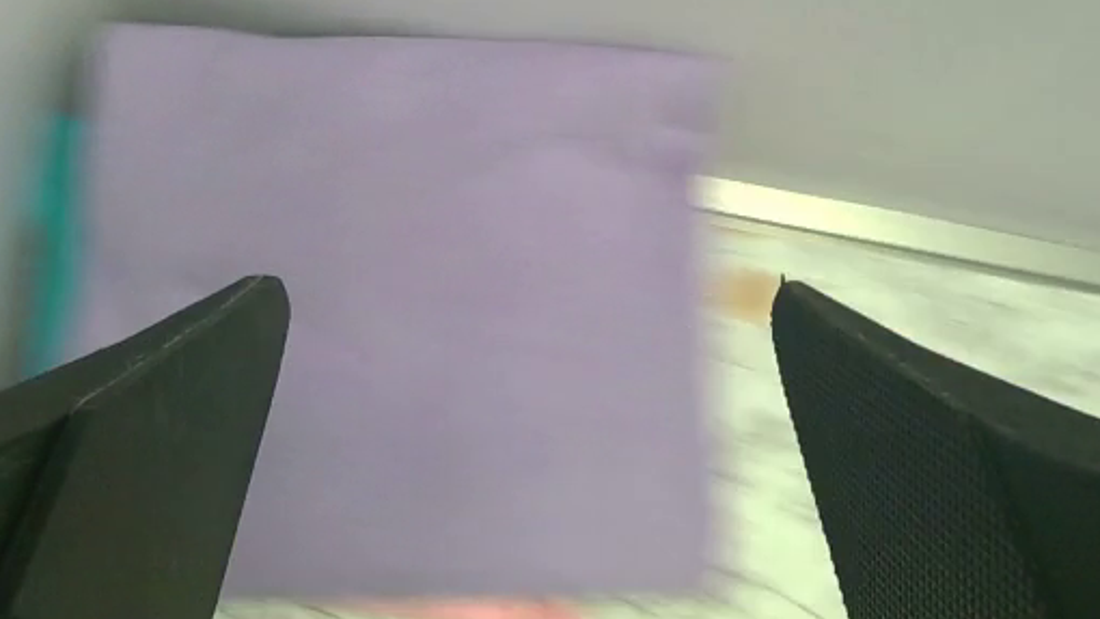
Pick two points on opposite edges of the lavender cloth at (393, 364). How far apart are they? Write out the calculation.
Actual size ≈ 21.6 cm
Endpoints: (391, 595), (396, 40)
Size in the image = √((396 − 391)² + (595 − 40)²) = 555 px
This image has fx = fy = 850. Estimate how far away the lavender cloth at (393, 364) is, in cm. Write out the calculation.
Distance from the camera = focal length × actual size ÷ size in the image = 850 × 21.6 ÷ 555 = 33.1 cm
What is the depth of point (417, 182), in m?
0.345
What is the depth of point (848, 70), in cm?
33.7
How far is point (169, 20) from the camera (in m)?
0.371
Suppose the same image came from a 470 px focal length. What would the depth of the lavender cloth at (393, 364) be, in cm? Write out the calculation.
Distance from the camera = focal length × actual size ÷ size in the image = 470 × 21.6 ÷ 555 = 18.3 cm
